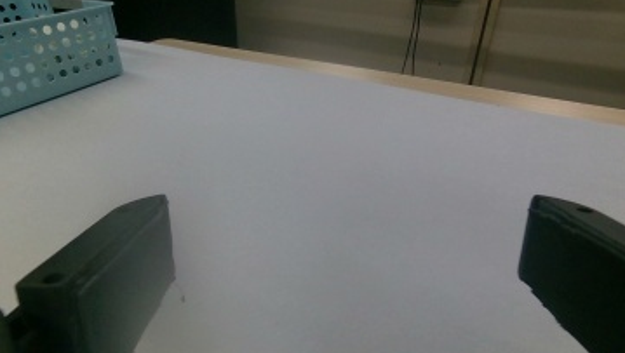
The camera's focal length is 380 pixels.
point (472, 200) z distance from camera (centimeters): 26.0
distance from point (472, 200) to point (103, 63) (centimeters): 44.0
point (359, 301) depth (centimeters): 19.3
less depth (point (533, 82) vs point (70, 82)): point (70, 82)
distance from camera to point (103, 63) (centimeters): 45.6
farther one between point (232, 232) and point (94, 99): point (94, 99)
